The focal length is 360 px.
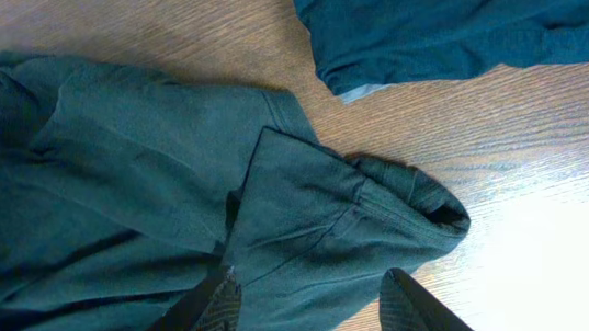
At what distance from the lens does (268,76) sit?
293 mm

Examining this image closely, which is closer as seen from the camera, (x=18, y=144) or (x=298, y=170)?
(x=298, y=170)

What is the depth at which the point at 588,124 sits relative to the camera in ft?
0.81

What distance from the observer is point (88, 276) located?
32.2 cm

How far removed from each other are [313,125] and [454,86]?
0.11 m

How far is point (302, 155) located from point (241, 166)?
51 millimetres

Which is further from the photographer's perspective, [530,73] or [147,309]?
[147,309]

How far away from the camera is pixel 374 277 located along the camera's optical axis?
11.16 inches

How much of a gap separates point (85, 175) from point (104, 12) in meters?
0.15

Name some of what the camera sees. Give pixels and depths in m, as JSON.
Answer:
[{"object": "bunched sleeve", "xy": [333, 221], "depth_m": 0.279}]

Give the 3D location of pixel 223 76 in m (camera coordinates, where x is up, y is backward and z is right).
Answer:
(0.076, -0.302, -0.060)

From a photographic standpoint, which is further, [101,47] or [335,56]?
[101,47]

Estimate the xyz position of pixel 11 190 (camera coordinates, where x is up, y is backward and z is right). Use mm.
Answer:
(-23, -338, -262)

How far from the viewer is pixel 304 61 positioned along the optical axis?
28.5 centimetres

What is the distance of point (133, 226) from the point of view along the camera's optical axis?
31.4 cm

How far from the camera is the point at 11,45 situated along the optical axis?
0.34m

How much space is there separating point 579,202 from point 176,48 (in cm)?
34.2

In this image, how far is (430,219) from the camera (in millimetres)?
270
